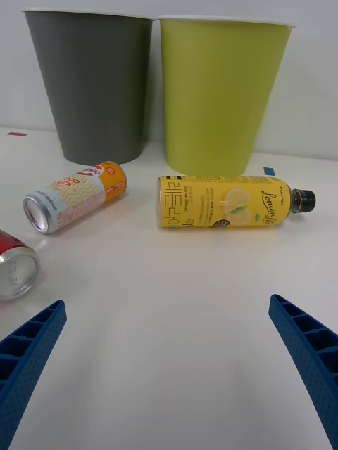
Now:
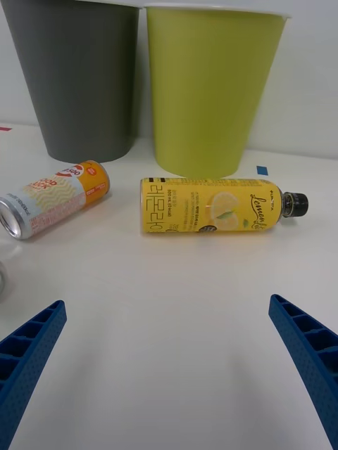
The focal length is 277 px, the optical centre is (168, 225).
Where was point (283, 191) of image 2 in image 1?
[291, 188]
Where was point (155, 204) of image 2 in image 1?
[173, 199]
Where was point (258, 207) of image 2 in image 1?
[269, 202]
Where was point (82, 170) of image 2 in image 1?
[101, 170]
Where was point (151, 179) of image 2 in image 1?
[168, 177]
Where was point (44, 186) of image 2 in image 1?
[68, 184]
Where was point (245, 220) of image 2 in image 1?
[257, 214]
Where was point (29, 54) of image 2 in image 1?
[51, 63]
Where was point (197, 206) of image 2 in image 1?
[212, 201]
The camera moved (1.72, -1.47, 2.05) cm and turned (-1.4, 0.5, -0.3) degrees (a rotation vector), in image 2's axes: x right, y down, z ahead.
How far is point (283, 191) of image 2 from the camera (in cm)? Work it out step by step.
Same point in image 1: (291, 188)
Lens distortion: small
Corrected for the turn = (291, 188) rotated by (1.4, -0.5, 0.3) degrees = (289, 182)
Shift in y = 182 - 191 = -9 px, too small to triangulate
Estimated depth ~ 44.7 cm
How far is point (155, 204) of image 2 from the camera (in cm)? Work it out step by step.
Same point in image 1: (173, 199)
Lens distortion: small
Corrected for the turn = (173, 199) rotated by (1.4, -0.5, 0.3) degrees = (171, 192)
Shift in x = 171 - 155 = 16 px
Pixels from centre = 171 - 168 = 3 px
Depth = (focal length * move right - pixels from centre * move ahead) / shift = (277 * 1.72 - 3 * 2.05) / 16 = (476.44 - 6.15) / 16 = 470.29 / 16 = 29.4 cm
